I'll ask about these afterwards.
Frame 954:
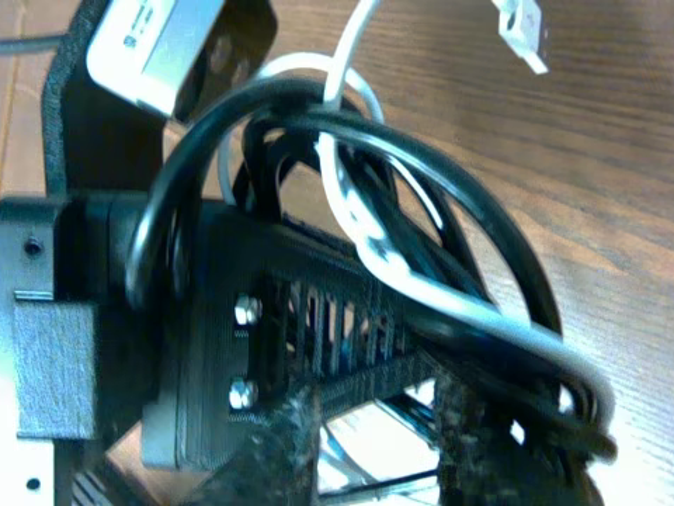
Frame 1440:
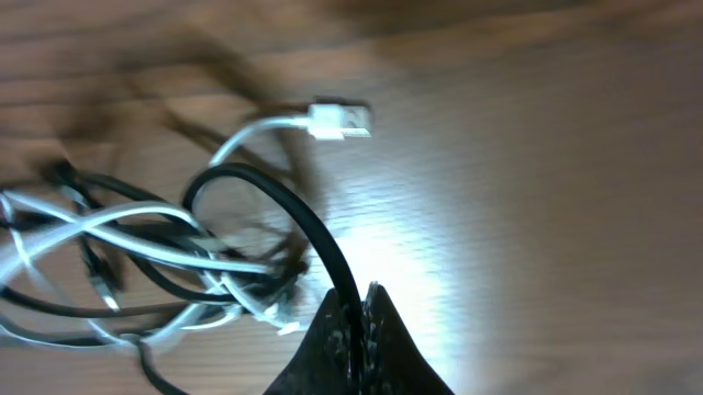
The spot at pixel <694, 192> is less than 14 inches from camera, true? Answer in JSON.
{"result": true}

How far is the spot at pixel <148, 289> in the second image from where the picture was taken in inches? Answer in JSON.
{"result_in": 8.6}

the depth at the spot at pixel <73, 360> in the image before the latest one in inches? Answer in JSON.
{"result_in": 3.4}

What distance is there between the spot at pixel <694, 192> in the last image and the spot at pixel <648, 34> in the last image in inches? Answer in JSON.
{"result_in": 3.0}

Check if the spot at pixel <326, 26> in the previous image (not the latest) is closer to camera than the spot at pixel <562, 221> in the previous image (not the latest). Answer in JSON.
{"result": false}

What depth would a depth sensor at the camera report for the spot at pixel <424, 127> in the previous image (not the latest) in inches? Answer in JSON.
{"result_in": 12.4}

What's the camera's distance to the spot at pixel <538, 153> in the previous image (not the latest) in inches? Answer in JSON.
{"result_in": 10.6}

